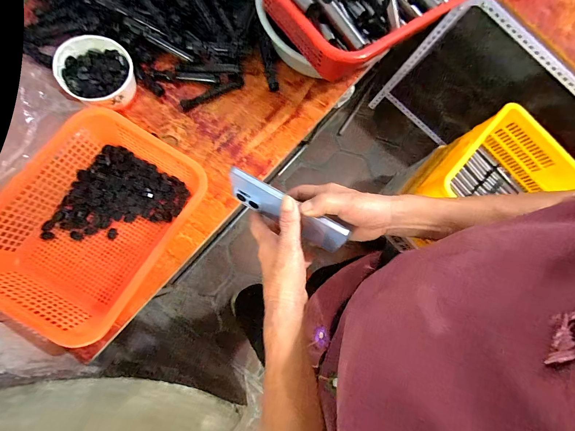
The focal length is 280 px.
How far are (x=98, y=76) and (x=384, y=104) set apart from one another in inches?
48.27

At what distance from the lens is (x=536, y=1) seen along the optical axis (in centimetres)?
85.9

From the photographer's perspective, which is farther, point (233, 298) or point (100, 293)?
point (233, 298)

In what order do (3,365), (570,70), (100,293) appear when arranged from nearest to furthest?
(3,365) < (100,293) < (570,70)

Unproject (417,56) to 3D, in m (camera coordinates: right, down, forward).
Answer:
(0.514, -0.627, 1.113)

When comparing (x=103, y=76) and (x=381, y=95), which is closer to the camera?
(x=103, y=76)

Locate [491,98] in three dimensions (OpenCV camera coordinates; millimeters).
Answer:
(1018, -585, 1409)

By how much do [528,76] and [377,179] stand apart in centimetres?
82.0

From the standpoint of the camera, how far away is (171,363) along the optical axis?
2.350 ft

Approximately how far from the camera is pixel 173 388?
2.172 feet

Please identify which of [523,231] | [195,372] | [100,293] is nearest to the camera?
[523,231]

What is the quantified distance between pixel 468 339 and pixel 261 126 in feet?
1.805

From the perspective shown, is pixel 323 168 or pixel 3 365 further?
pixel 323 168

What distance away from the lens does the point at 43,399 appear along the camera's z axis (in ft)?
1.354

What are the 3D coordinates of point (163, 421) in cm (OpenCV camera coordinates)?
(-29.9, 49.7, 68.0)

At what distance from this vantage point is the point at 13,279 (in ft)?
1.494

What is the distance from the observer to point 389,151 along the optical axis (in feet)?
4.624

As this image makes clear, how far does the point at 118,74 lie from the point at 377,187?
46.78 inches

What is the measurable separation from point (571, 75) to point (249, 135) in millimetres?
1020

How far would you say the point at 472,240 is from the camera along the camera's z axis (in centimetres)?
23.7

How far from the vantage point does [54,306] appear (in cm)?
45.4

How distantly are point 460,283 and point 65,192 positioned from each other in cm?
61.6

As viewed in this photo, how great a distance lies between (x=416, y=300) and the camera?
0.753 feet
